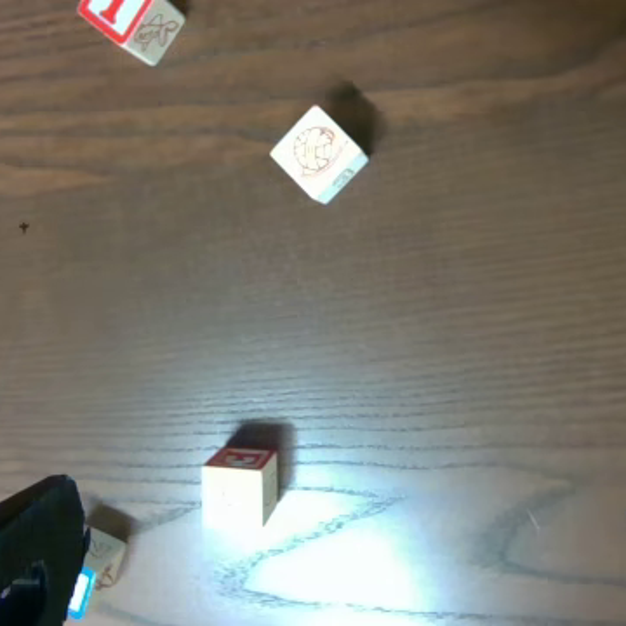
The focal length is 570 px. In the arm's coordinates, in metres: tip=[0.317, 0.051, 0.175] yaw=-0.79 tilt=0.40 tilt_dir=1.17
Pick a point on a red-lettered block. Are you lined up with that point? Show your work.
Red-lettered block: pixel (138, 25)
Spot straight below the gripper: (409, 358)
Offset right in the image ~ -0.123 m
Offset up in the image ~ 0.156 m
Image right, in the arm's axes = (cos(yaw), sin(yaw)) = (cos(-0.79), sin(-0.79)) = (0.704, -0.710)
Image up, in the arm's axes = (-sin(yaw), cos(yaw)) = (0.710, 0.704)
Move = offset right * image right + offset up * image up = -0.123 * (0.704, -0.710) + 0.156 * (0.710, 0.704) = (0.024, 0.197) m
Target = tip + move = (0.317, 0.051) + (0.024, 0.197) = (0.341, 0.248) m
Distance to move = sqrt(0.024**2 + 0.197**2) = 0.198 m
Lined up (within 0.02 m)? 0.198 >= 0.02, so no
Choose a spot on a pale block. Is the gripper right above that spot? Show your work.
Pale block: pixel (320, 157)
Spot straight below the gripper: (409, 358)
Offset right in the image ~ -0.038 m
Offset up in the image ~ 0.092 m
Image right, in the arm's axes = (cos(yaw), sin(yaw)) = (cos(-0.79), sin(-0.79)) = (0.704, -0.710)
Image up, in the arm's axes = (-sin(yaw), cos(yaw)) = (0.710, 0.704)
Move = offset right * image right + offset up * image up = -0.038 * (0.704, -0.710) + 0.092 * (0.710, 0.704) = (0.039, 0.092) m
Target = tip + move = (0.317, 0.051) + (0.039, 0.092) = (0.356, 0.143) m
Distance to move = sqrt(0.039**2 + 0.092**2) = 0.100 m
Lined up (within 0.02 m)? 0.100 >= 0.02, so no
